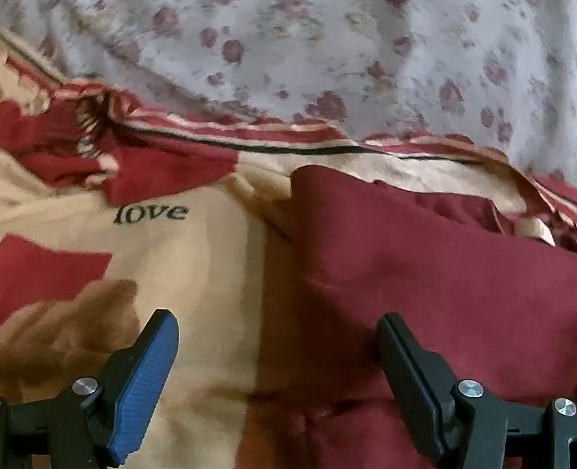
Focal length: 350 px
Depth order question: does pixel x=425, y=100 come after pixel x=225, y=283 going away from the camera?
1: No
2: Yes
2
Given 400 millimeters, is pixel x=357, y=97 nearer the camera than that?
1: No
2: Yes
2
Of pixel x=387, y=463 and pixel x=453, y=171, which lies nearer to the camera?
1: pixel x=453, y=171
2: pixel x=387, y=463
2
What's the camera's distance to pixel x=210, y=251?
1: 57 millimeters
2: 107 millimeters
3: 379 millimeters
4: 201 millimeters
4
Estimate how far pixel x=425, y=100 lies from pixel x=387, y=463 in the physical scene.
1: 195 millimeters
2: 276 millimeters
2
